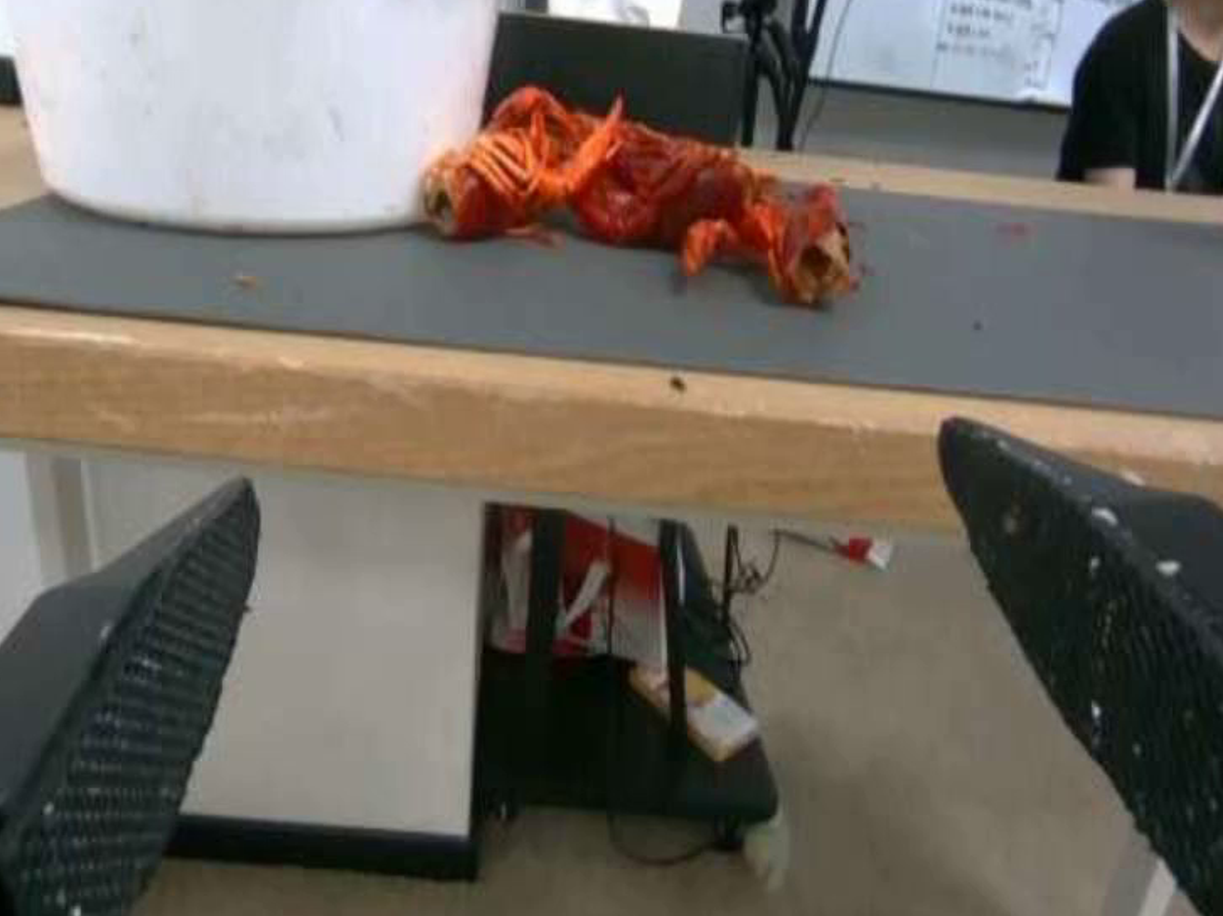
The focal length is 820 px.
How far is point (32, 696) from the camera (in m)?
0.08
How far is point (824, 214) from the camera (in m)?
0.29
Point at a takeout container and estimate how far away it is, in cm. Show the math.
Location: (248, 58)
Edge pixels: (10, 26), (484, 83)
Span in pixels = √((484 − 10)² + (83 − 26)²) = 477 px
Actual span ≈ 18.2 cm
Depth = focal length × actual span ÷ span in pixels = 820 × 18.2 ÷ 477 = 31.3 cm
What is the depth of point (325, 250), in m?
0.31
